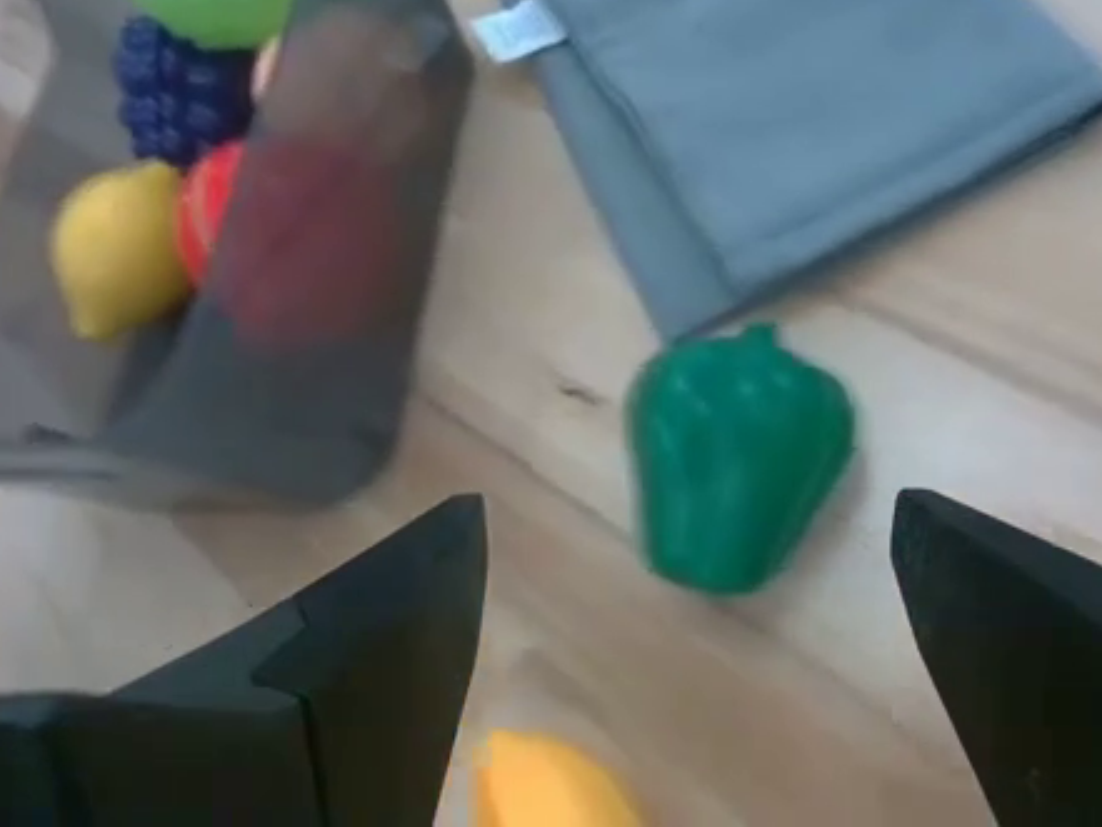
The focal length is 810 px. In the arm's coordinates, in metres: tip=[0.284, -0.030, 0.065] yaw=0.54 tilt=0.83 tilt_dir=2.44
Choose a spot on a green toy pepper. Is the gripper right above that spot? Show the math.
Green toy pepper: pixel (743, 458)
Going straight down, the gripper lands at: (768, 588)
Offset right in the image ~ -0.001 m
Offset up in the image ~ 0.022 m
Image right, in the arm's axes = (cos(yaw), sin(yaw)) = (cos(0.54), sin(0.54)) = (0.858, 0.514)
Image up, in the arm's axes = (-sin(yaw), cos(yaw)) = (-0.514, 0.858)
Move = offset right * image right + offset up * image up = -0.001 * (0.858, 0.514) + 0.022 * (-0.514, 0.858) = (-0.012, 0.018) m
Goal = tip + move = (0.284, -0.030) + (-0.012, 0.018) = (0.272, -0.012) m
Length of the move = sqrt((-0.012)**2 + 0.018**2) = 0.022 m
Lined up (within 0.02 m)? 0.022 >= 0.02, so no
